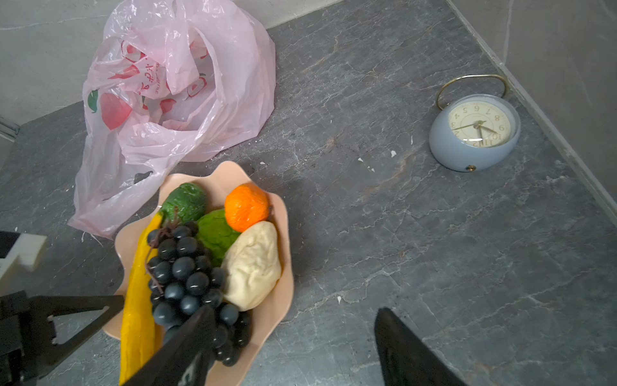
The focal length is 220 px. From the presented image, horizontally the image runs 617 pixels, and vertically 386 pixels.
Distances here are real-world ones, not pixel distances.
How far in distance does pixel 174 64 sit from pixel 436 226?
46.1cm

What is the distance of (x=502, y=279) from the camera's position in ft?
0.780

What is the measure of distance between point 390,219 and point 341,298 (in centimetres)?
11.5

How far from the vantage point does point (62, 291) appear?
1.229 feet

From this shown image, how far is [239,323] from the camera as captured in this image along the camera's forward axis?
22.8 cm

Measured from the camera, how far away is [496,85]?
0.322 metres

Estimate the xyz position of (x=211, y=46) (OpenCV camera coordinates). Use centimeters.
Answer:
(-11.9, -19.4, 30.6)

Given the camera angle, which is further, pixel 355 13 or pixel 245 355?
pixel 355 13

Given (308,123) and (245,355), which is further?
(308,123)

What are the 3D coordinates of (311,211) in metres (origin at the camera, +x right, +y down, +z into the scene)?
(0.023, 0.027, 0.320)

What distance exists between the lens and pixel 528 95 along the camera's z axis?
0.352 meters

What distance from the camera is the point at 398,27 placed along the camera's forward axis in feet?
1.352

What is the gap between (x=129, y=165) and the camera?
1.234ft

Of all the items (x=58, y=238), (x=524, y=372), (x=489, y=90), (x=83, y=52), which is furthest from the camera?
(x=83, y=52)

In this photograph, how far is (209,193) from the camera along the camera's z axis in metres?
0.322

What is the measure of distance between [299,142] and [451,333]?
30.8 cm

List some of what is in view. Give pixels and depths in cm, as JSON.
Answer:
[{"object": "peach plate", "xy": [273, 317], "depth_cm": 22.4}, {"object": "grapes", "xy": [183, 274], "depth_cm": 21.7}]

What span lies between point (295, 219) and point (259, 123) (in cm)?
18.2
